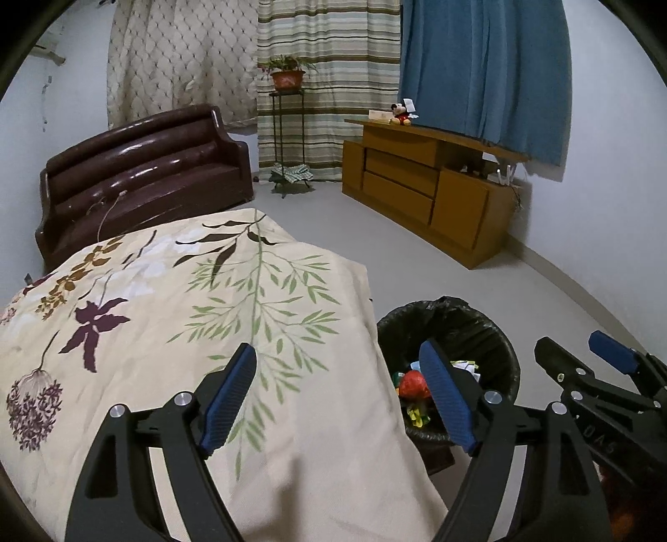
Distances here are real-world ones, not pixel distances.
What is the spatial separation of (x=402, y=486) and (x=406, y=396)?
0.757ft

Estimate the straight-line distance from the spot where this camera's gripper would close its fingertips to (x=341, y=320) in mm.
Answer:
109

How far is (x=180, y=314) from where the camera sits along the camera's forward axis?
0.239m

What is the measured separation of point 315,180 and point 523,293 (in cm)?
208.5

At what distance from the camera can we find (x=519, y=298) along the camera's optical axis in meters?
1.137

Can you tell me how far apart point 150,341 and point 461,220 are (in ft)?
4.631

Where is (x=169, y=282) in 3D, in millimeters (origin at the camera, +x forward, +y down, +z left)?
(278, 3, 216)

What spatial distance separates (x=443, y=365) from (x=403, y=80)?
232.2 centimetres

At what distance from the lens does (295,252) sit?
13.14 inches

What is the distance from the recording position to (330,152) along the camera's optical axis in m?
2.236

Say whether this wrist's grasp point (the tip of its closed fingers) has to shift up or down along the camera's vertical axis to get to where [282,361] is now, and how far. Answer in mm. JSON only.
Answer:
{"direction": "down", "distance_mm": 33}

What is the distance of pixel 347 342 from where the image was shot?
22.0 cm

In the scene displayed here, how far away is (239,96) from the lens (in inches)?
75.79

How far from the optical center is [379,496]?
11.9 cm

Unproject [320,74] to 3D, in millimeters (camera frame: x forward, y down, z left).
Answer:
(1781, -1891, 151)

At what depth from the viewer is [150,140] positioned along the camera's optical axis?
5.091 ft

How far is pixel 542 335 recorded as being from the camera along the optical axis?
92.8 centimetres

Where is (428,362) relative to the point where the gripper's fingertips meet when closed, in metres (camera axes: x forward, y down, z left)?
(-0.028, 0.001, -0.040)

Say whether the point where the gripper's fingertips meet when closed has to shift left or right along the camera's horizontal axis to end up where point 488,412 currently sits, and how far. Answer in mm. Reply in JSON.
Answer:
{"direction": "right", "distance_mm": 49}

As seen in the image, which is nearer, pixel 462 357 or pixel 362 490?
pixel 362 490

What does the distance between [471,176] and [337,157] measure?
147.4 cm

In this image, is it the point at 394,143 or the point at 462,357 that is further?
the point at 394,143

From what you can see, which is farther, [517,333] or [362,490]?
[517,333]

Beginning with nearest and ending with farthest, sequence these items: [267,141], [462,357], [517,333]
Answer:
1. [462,357]
2. [517,333]
3. [267,141]

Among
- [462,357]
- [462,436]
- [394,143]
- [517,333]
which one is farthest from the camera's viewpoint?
[394,143]

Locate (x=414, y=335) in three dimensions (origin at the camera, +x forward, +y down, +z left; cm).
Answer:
(42.1, 9.5, -13.3)

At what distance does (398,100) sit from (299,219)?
1.353 m
